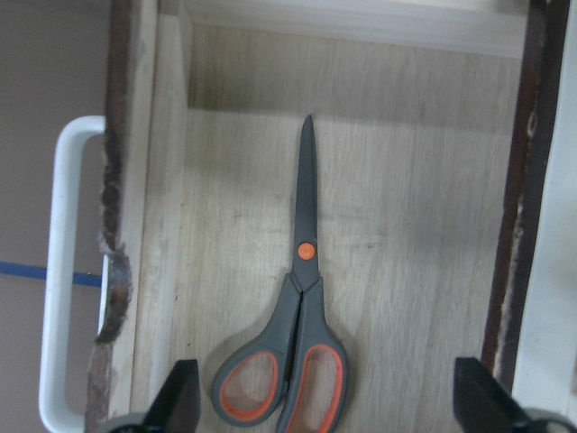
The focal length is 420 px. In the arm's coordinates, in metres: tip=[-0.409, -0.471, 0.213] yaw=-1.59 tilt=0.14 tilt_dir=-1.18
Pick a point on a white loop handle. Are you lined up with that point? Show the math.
White loop handle: pixel (57, 415)
Spot straight below the gripper: (293, 308)
Gap right in the image: about -0.125 m
Gap up in the image: about -0.045 m
Image right, in the arm's axes = (cos(yaw), sin(yaw)) = (cos(-1.59), sin(-1.59)) = (-0.019, -1.000)
Image up, in the arm's axes = (-sin(yaw), cos(yaw)) = (1.000, -0.019)
Move = gap right * image right + gap up * image up = -0.125 * (-0.019, -1.000) + (-0.045) * (1.000, -0.019) = (-0.043, 0.126) m
New position = tip + move = (-0.409, -0.471) + (-0.043, 0.126) = (-0.452, -0.345) m
Length of the move = sqrt((-0.043)^2 + 0.126^2) = 0.133 m
Lined up (within 0.02 m)? 0.133 >= 0.02, so no
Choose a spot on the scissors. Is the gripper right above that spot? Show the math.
Scissors: pixel (299, 356)
Spot straight below the gripper: (293, 308)
Gap right in the image: about 0.004 m
Gap up in the image: about -0.028 m
Image right, in the arm's axes = (cos(yaw), sin(yaw)) = (cos(-1.59), sin(-1.59)) = (-0.019, -1.000)
Image up, in the arm's axes = (-sin(yaw), cos(yaw)) = (1.000, -0.019)
Move = gap right * image right + gap up * image up = 0.004 * (-0.019, -1.000) + (-0.028) * (1.000, -0.019) = (-0.028, -0.003) m
New position = tip + move = (-0.409, -0.471) + (-0.028, -0.003) = (-0.437, -0.474) m
Length of the move = sqrt((-0.028)^2 + (-0.003)^2) = 0.028 m
Lined up (within 0.02 m)? 0.028 >= 0.02, so no
